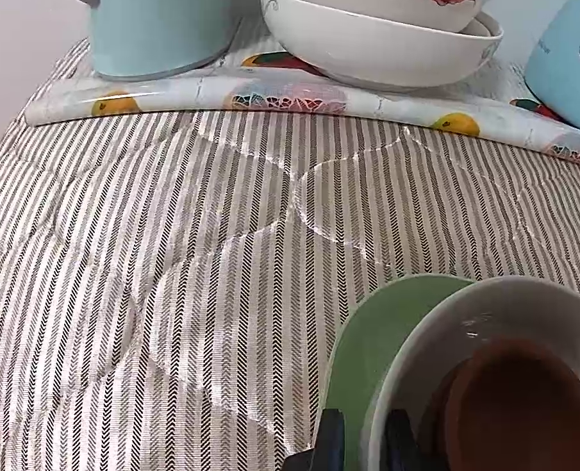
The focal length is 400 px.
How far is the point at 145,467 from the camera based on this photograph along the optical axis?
0.139 meters

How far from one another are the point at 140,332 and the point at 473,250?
0.187 metres

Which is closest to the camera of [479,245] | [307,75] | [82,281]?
[82,281]

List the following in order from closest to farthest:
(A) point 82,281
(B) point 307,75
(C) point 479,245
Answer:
(A) point 82,281, (C) point 479,245, (B) point 307,75

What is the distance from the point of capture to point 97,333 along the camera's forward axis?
175 millimetres

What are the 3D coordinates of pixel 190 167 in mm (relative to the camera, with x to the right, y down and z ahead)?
(-62, -44, 240)

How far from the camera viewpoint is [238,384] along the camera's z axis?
0.164 m

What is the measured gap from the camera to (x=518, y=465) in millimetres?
95

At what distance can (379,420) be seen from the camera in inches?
3.35

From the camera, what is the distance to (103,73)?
29.3cm

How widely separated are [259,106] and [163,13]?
114 mm

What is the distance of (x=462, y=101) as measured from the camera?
27.7cm

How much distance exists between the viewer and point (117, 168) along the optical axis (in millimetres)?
240

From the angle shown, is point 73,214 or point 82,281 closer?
point 82,281

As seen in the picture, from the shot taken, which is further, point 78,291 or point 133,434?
point 78,291

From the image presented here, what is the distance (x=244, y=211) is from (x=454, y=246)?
12.1cm

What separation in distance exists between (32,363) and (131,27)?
0.241 metres

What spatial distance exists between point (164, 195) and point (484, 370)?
19.2 centimetres

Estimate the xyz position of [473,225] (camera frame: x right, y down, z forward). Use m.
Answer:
(0.113, -0.010, 0.227)

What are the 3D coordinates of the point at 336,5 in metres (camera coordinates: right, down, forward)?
(0.023, -0.161, 0.238)

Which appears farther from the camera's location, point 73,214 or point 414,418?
point 73,214

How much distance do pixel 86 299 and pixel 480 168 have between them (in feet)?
0.871

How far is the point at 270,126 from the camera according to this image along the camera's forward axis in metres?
0.265
